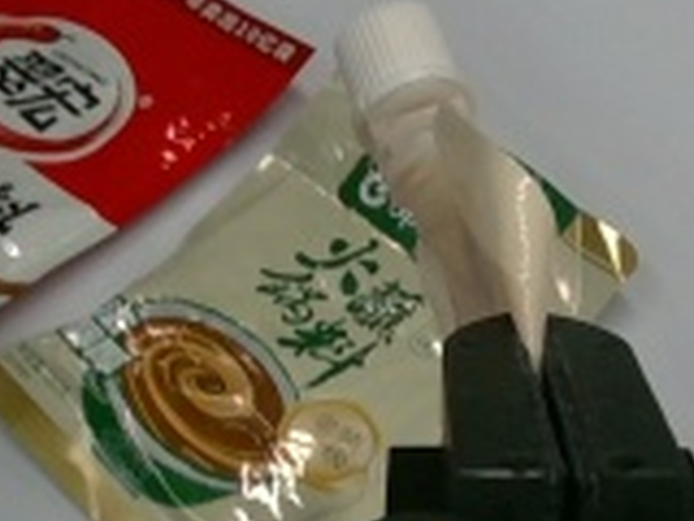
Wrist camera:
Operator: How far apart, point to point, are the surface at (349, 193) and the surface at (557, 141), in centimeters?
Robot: 8.6cm
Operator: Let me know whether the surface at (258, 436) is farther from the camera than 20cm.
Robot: yes
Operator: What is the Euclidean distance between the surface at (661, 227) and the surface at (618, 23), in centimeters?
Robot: 11.6cm
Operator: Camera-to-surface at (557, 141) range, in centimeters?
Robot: 35.9cm
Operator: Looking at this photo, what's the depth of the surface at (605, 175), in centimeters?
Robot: 34.7cm
